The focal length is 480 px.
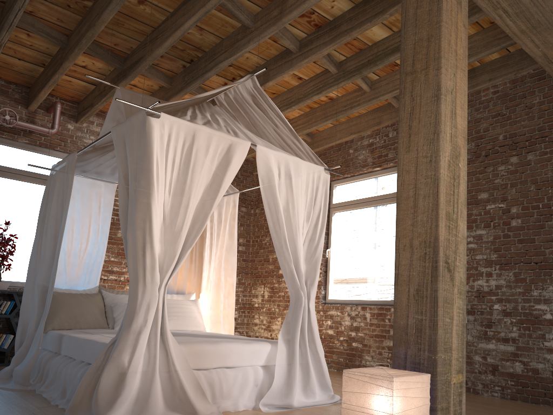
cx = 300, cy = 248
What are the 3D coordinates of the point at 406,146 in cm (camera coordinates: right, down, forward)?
(60, -58, 273)

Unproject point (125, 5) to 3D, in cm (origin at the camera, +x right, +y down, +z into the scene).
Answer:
(-163, -225, 441)

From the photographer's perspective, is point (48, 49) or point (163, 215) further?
point (48, 49)

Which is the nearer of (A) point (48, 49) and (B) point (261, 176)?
(B) point (261, 176)

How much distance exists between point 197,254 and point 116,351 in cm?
304

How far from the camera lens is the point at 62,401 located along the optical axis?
3.49 m

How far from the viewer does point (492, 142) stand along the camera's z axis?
5149mm

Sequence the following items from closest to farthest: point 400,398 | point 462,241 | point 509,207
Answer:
point 400,398, point 462,241, point 509,207

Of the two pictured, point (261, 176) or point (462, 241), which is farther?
point (261, 176)

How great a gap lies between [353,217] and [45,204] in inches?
149

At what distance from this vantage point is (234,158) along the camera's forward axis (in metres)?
3.67

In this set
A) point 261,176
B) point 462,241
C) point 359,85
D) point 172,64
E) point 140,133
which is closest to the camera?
point 462,241

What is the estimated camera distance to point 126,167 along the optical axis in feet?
11.6

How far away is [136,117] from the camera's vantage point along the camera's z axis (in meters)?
3.36

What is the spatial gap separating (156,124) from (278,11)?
5.80 ft

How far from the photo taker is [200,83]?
5.25 meters

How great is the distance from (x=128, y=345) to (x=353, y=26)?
334cm

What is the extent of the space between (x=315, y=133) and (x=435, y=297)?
5157 millimetres

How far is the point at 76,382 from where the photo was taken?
3449 millimetres

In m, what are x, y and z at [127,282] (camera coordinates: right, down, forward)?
(-2.41, 0.47, 6.66)

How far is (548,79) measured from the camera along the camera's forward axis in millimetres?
4798

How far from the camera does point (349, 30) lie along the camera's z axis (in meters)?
4.37

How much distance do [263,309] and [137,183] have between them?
468cm
